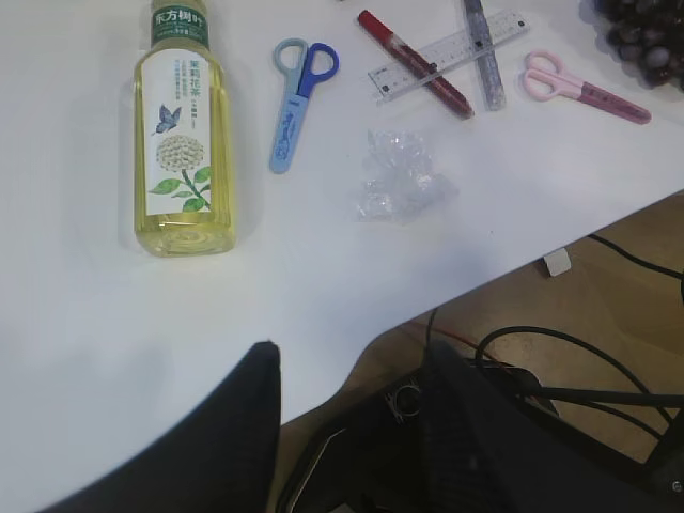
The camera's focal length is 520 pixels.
Prompt: what sideways move puts the gripper in line with the bottle at 184,140?
Response: left by 0.104 metres

Prompt: In the gripper's camera frame: up or down to point at the bottle at 184,140?
Response: up

Prompt: Distance of the bottle at 184,140 from the lens?
Response: around 0.334 metres

